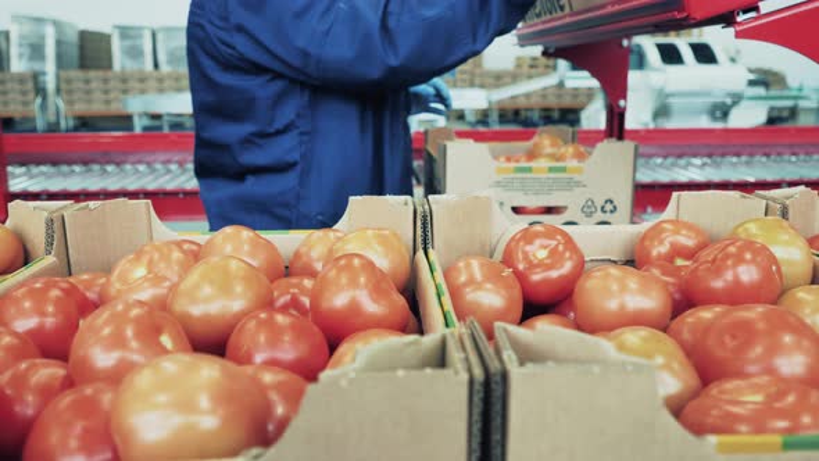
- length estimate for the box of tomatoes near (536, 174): 0.38 metres
